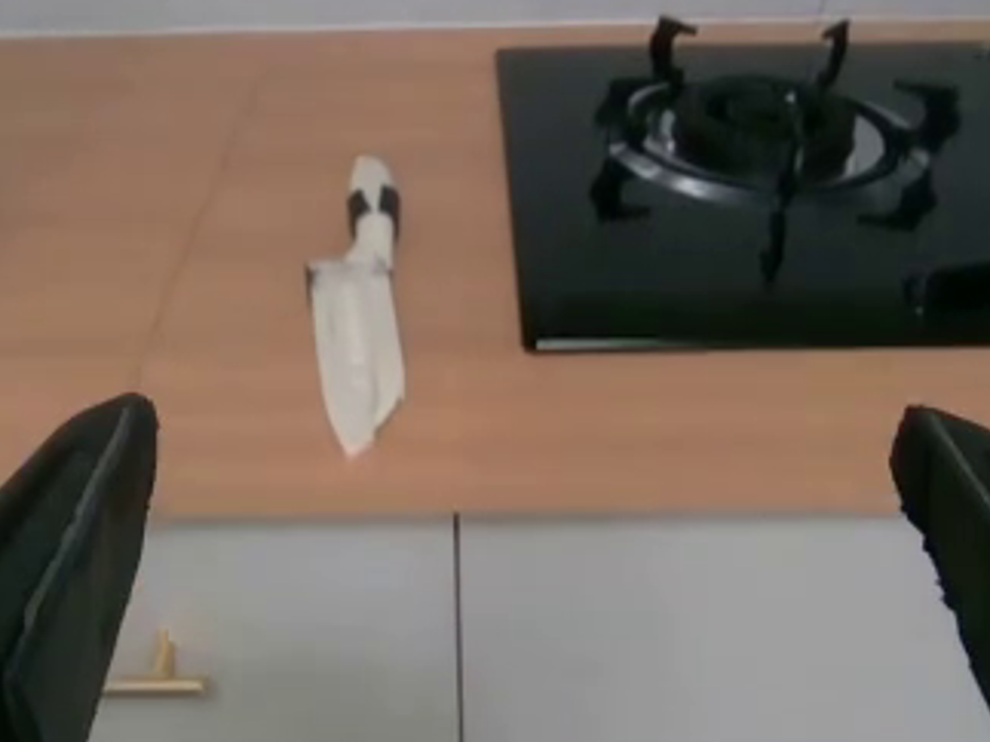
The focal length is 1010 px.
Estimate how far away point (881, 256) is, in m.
0.553
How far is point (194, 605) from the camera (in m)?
0.489
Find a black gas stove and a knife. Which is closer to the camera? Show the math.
Black gas stove: pixel (826, 194), depth ≈ 59.8 cm
Knife: pixel (350, 283), depth ≈ 51.3 cm
Comparison: 51.3 < 59.8
Closer: knife
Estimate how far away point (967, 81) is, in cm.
72.1
